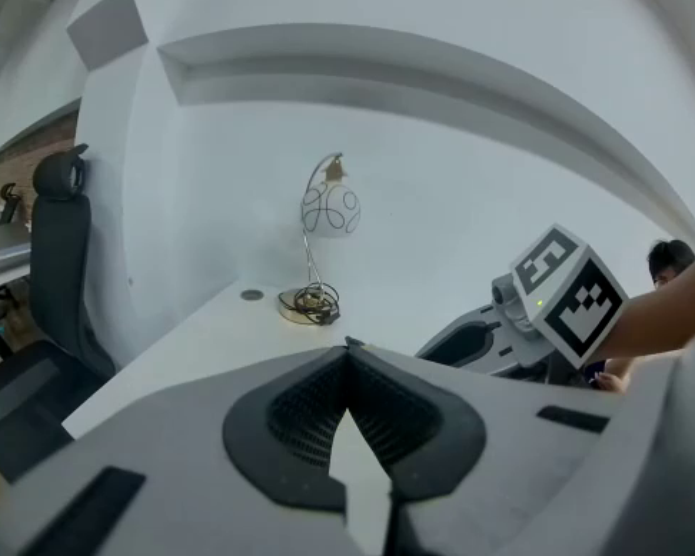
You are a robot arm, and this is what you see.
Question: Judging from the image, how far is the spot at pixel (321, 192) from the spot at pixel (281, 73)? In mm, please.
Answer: 440 millimeters

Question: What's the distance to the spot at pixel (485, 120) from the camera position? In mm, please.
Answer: 466 millimeters

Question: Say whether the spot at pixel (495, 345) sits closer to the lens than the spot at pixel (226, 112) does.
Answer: yes

